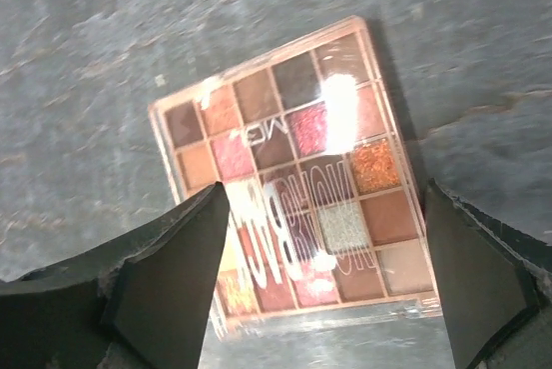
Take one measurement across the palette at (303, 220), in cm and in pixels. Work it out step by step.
True size ≈ 11.2 cm
Edges: (254, 59), (335, 325)
Size in pixels = √((335 - 254)² + (325 - 59)²) = 278 px
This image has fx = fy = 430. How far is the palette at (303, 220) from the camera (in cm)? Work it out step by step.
Depth = focal length × true size / size in pixels = 430 × 11.2 / 278 = 17.3 cm
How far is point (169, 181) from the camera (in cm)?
20.0
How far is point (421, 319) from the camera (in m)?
0.160
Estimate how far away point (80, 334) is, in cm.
6.2
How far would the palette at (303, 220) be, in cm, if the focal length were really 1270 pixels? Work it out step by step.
Depth = focal length × true size / size in pixels = 1270 × 11.2 / 278 = 51.2 cm
